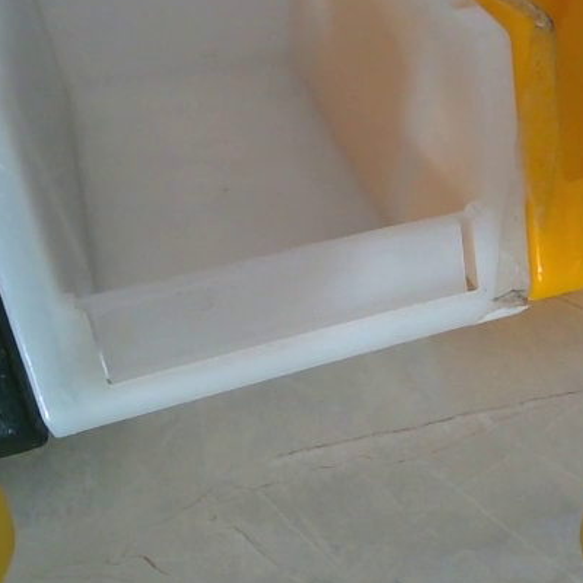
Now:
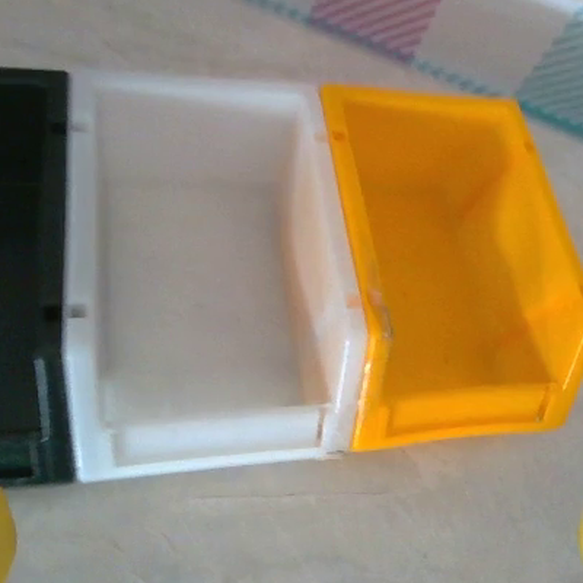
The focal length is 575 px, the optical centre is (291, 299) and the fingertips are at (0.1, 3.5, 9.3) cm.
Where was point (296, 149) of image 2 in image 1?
out of view
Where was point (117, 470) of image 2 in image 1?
[112, 392]
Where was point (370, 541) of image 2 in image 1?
out of view
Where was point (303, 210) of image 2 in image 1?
out of view
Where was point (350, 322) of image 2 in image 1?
[470, 23]
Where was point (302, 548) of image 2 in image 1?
[497, 504]
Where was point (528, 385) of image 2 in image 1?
out of view
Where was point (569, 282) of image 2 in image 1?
out of view
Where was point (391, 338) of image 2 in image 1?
[552, 36]
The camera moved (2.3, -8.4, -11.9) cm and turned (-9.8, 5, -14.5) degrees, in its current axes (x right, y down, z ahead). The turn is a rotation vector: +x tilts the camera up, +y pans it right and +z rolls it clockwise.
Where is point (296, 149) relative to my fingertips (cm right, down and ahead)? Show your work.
Match in image 1: out of view, so can't triangulate
Estimated depth ≈ 30.8 cm
Right of the camera = (x - centre x) × depth / focal length = (296 - 291) × 30.8 / 575 = 0.3 cm
Down from the camera = (y - centre y) × depth / focal length = (149 - 299) × 30.8 / 575 = -8.0 cm
Offset = (right, down, depth) - fingertips = (0.3, -8.0, 30.8) - (0.1, 3.5, 9.3) = (0.2, -11.5, 21.5) cm
Between the fingers? no
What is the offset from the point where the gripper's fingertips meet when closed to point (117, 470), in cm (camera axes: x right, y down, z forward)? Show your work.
Match in image 1: (112, 392)
Lens distortion: small
Without the rotation = (112, 392) rotated by (9.8, -5, 14.5) degrees = (51, 240)
Shift in y = 240 - 470 = -230 px
Pixels from centre = 240 - 299 = -59 px
Depth = (focal length × move down - pixels from centre × move ahead) / shift = (575 × (-8.4) - (-59) × (-11.9)) / (-230) = (-4830 - 702.1) / (-230) = -5532.1 / (-230) = 24.1 cm
Right of the camera = (x - centre x) × depth / focal length = (117 - 291) × 24.1 / 575 = -7.3 cm
Down from the camera = (y - centre y) × depth / focal length = (470 - 299) × 24.1 / 575 = 7.2 cm
Offset = (right, down, depth) - fingertips = (-7.3, 7.2, 24.1) - (0.1, 3.5, 9.3) = (-7.4, 3.7, 14.8) cm
Between the fingers? no
